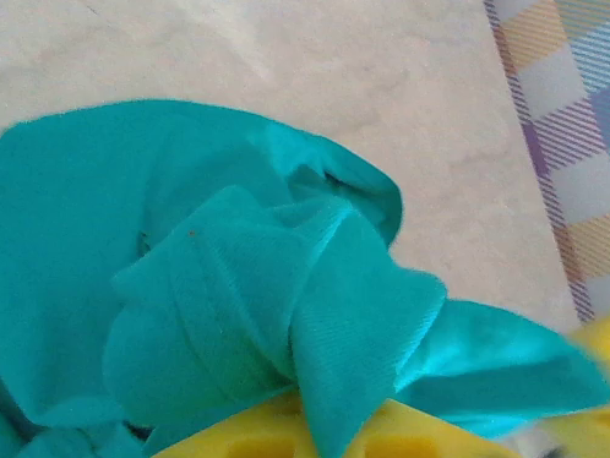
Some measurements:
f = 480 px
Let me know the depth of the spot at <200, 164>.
It's 32.9 cm away.
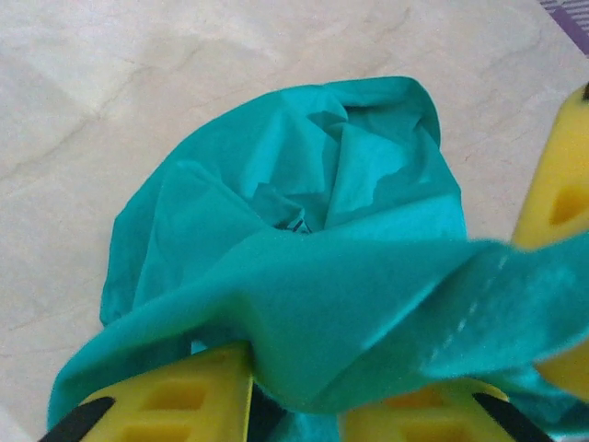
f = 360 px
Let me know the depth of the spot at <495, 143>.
It's 39.7 cm away.
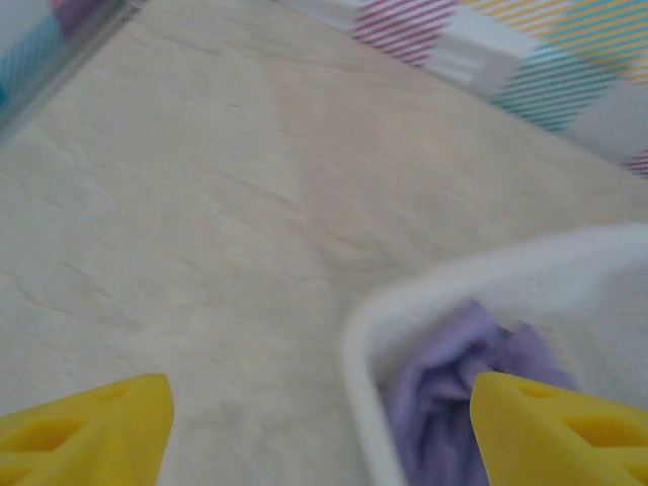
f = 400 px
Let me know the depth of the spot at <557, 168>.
It's 42.5 cm away.
